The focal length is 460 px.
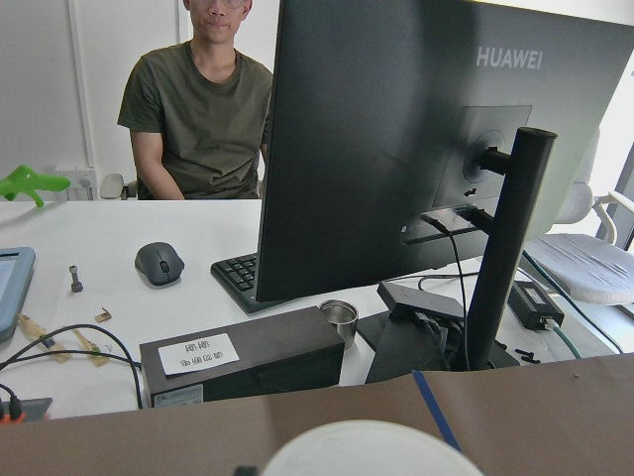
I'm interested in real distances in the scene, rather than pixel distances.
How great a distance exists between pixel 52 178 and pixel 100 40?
1.271 metres

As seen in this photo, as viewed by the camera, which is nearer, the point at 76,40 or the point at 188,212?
the point at 188,212

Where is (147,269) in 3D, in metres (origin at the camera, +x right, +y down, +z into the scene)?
(-0.278, 0.053, 0.744)

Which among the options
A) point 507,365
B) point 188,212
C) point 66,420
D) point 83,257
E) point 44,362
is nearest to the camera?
point 66,420

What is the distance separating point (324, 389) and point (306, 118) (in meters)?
0.252

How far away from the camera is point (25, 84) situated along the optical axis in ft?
6.229

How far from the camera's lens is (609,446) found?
41.0 cm

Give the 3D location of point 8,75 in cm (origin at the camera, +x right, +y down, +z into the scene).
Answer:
(-127.0, -65.8, 186.8)

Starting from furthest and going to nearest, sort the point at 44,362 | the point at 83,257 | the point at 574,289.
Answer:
the point at 574,289 > the point at 83,257 > the point at 44,362

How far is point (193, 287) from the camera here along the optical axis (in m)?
0.742

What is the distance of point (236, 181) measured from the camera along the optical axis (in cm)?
142.4

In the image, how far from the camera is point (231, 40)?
1.334 meters

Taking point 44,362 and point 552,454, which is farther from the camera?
point 44,362

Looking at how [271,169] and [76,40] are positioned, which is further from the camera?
[76,40]

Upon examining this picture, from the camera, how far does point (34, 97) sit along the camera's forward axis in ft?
6.325

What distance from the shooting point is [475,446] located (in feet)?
1.300

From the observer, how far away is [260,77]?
1.423 metres

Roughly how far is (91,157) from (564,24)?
2069 millimetres

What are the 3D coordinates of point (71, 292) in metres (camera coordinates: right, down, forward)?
(-0.376, 0.085, 0.700)

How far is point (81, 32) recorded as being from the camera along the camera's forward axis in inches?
73.52

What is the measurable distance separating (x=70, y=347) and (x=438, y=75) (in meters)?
0.551

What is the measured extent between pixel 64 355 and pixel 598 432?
605mm

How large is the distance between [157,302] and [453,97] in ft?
1.665
